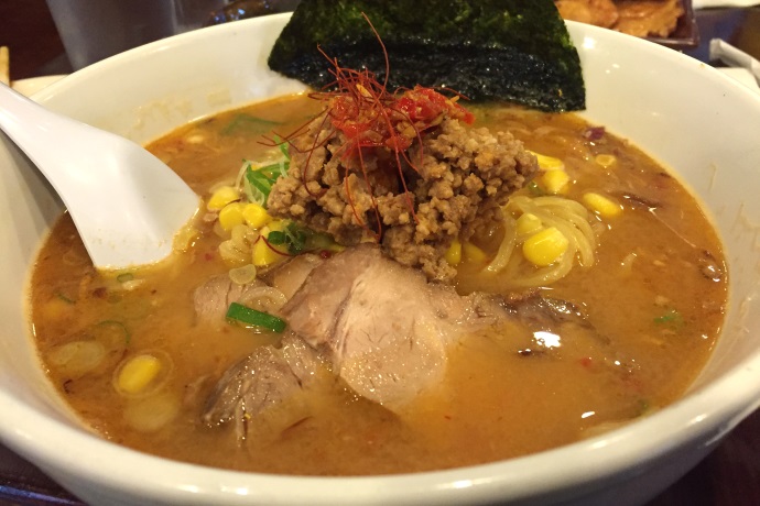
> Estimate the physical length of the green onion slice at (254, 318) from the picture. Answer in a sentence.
It comes to about 1.6 cm.
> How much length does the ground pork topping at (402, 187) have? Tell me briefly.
Probably 6.7 cm.
